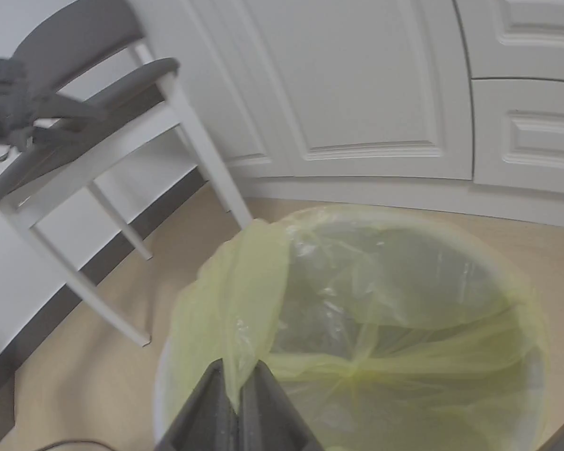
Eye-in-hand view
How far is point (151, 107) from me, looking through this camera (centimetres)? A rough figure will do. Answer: 29 cm
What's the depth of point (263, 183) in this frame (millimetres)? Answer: 727 mm
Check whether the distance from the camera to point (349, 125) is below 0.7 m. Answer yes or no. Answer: yes
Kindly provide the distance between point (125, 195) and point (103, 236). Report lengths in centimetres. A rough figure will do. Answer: 18 cm
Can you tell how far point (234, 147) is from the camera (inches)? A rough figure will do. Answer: 26 in
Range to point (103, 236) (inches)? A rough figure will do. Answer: 30 in
